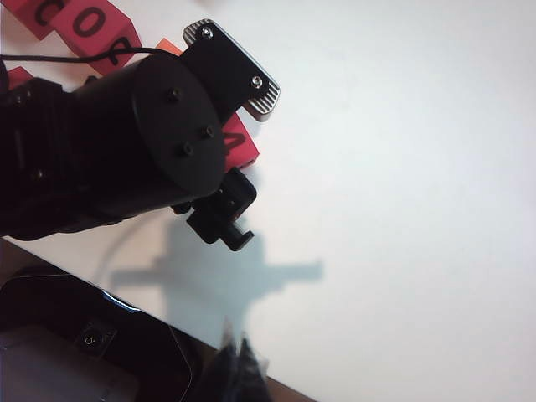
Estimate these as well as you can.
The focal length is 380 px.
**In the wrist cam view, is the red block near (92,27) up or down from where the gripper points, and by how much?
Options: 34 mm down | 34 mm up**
34 mm up

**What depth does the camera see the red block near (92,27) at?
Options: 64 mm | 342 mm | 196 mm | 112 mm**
342 mm

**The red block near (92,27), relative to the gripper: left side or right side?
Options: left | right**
left

